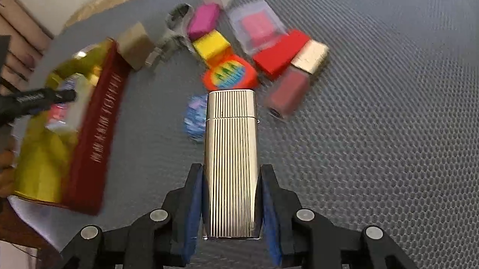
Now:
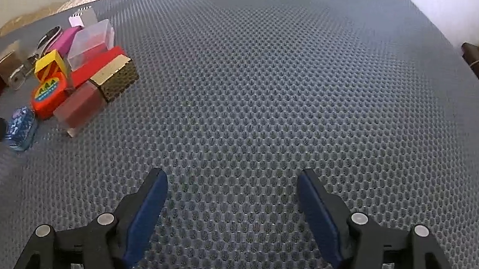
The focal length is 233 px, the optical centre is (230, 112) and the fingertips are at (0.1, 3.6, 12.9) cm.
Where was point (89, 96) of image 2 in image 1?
[300, 81]
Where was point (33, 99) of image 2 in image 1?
[211, 86]
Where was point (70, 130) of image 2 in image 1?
[284, 117]
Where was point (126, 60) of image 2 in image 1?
[323, 47]
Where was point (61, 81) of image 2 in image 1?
[245, 65]
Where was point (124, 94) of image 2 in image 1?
[323, 78]
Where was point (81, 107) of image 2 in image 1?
[297, 92]
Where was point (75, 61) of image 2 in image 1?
[243, 45]
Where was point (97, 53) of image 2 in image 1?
[269, 36]
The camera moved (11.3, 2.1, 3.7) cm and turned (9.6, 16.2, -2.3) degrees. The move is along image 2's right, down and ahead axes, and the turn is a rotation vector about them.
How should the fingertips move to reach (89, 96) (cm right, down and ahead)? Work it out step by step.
In image 1: (300, 81)
Lens distortion: too large to triangulate
Depth by eye: about 15.5 cm
Right of the camera: about -10.9 cm
Down from the camera: about -1.2 cm
Offset = (right, down, depth) - fingertips = (-10.9, -1.2, 15.5) - (0.1, 3.6, 12.9) = (-11.0, -4.8, 2.6) cm
Between the fingers? no
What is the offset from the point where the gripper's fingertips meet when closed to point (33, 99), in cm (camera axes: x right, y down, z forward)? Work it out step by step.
In image 1: (211, 86)
Lens distortion: too large to triangulate
Depth by eye: about 16.1 cm
Right of the camera: about -18.7 cm
Down from the camera: about -1.2 cm
Offset = (right, down, depth) - fingertips = (-18.7, -1.2, 16.1) - (0.1, 3.6, 12.9) = (-18.8, -4.8, 3.2) cm
Between the fingers? no
